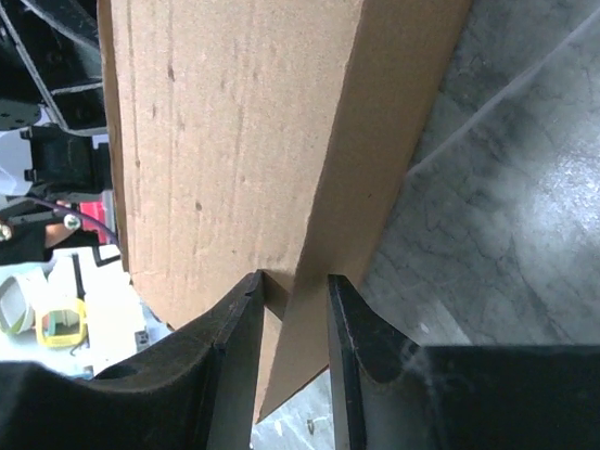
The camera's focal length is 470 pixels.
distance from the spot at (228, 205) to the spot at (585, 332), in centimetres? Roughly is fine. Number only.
9
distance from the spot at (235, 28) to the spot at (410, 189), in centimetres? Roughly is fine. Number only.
8
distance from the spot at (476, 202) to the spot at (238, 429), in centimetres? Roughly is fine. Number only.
9
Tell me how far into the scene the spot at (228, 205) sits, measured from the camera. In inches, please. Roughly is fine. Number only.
5
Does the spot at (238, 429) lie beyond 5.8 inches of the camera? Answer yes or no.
No.
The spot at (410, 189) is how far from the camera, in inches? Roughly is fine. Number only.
6
